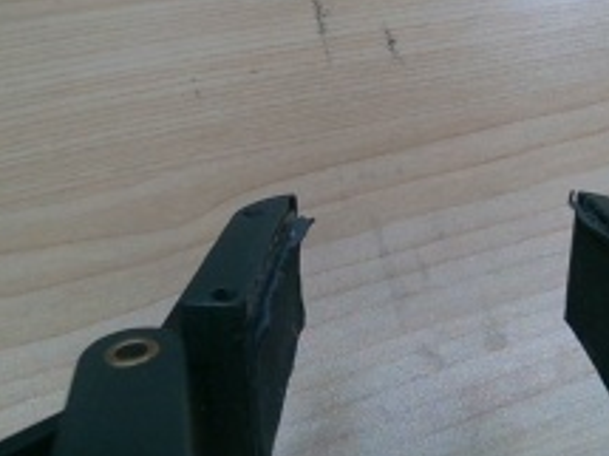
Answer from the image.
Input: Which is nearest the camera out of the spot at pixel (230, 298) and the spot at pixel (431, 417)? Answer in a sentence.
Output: Checking the spot at pixel (230, 298) against the spot at pixel (431, 417), the one with less depth is the spot at pixel (230, 298).
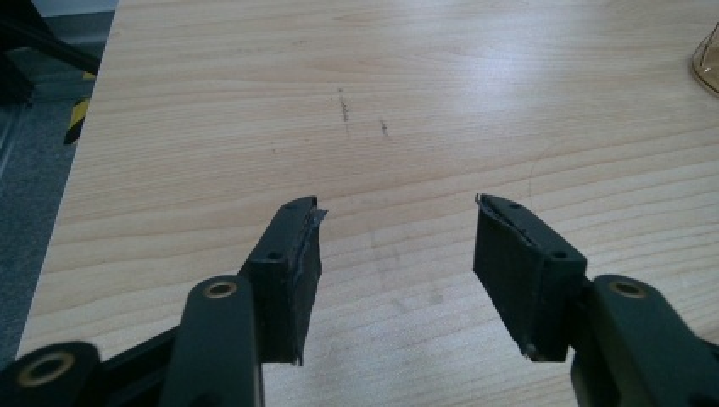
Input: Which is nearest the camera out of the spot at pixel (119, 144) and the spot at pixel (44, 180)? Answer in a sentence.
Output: Checking the spot at pixel (119, 144) against the spot at pixel (44, 180), the one with less depth is the spot at pixel (119, 144).
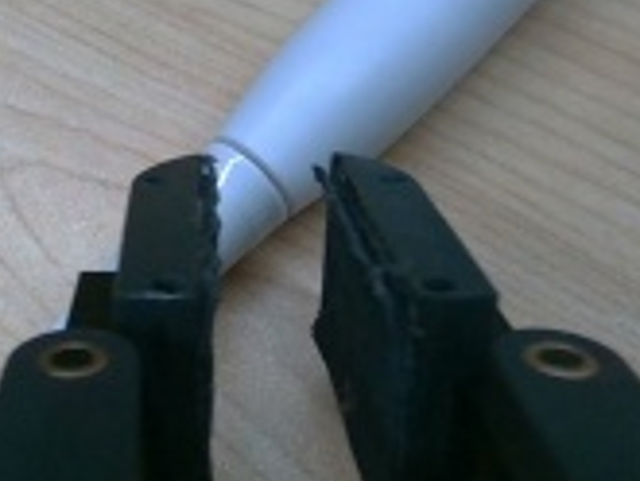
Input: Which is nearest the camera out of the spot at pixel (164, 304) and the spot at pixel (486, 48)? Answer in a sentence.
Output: Checking the spot at pixel (164, 304) against the spot at pixel (486, 48), the one with less depth is the spot at pixel (164, 304).
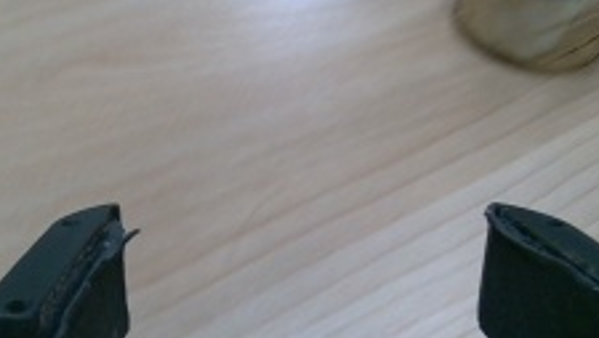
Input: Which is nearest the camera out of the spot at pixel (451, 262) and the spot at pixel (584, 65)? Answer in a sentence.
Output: Checking the spot at pixel (451, 262) against the spot at pixel (584, 65), the one with less depth is the spot at pixel (451, 262).
